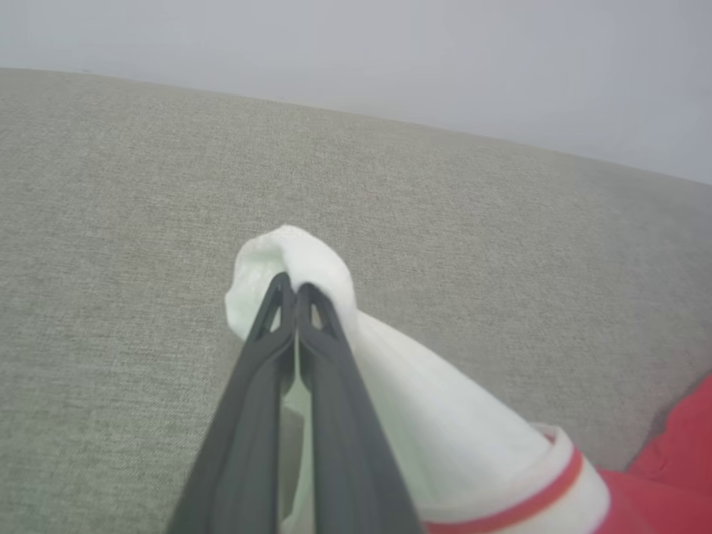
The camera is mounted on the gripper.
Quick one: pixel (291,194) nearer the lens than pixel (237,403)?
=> no
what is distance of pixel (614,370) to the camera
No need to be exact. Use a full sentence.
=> The range from the camera to pixel (614,370) is 208 millimetres.
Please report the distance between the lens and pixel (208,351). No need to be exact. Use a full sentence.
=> The distance from the camera to pixel (208,351) is 154 millimetres.
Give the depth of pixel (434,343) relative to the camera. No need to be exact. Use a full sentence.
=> Pixel (434,343) has a depth from the camera of 188 millimetres.
